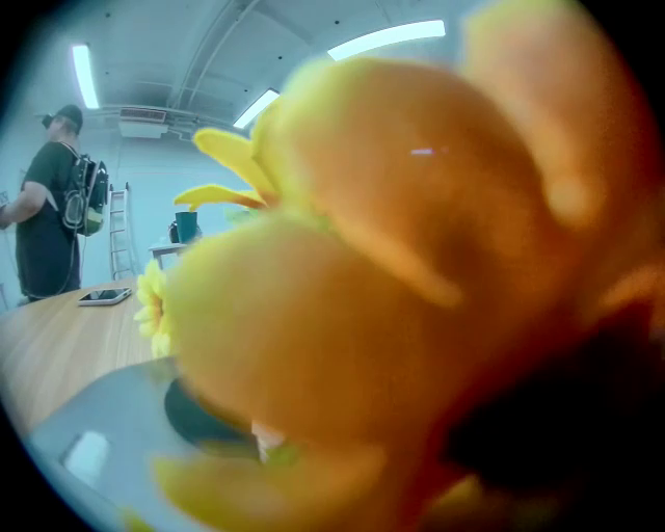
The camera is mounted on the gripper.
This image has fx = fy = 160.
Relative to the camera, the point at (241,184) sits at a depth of 3.497 meters.
